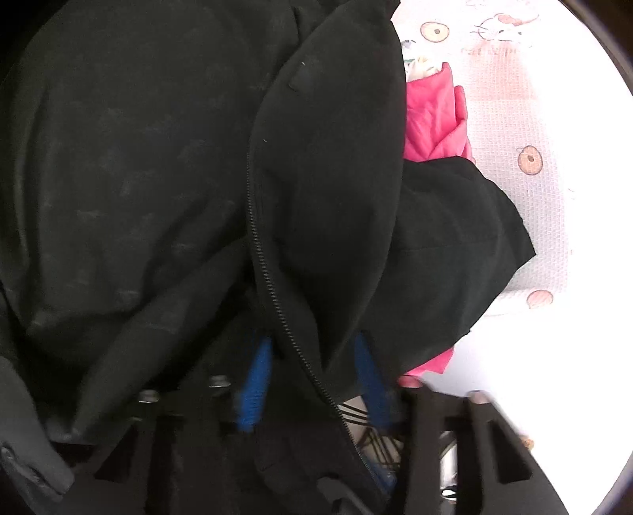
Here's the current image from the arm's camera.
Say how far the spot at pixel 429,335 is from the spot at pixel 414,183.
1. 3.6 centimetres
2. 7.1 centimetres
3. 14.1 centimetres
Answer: 3
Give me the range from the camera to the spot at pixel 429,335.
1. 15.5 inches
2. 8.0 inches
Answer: 2
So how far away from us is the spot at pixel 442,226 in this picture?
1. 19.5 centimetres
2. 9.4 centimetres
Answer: 1
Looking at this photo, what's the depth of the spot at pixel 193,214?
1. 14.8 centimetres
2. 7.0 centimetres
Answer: 1
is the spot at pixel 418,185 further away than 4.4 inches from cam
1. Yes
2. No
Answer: 1
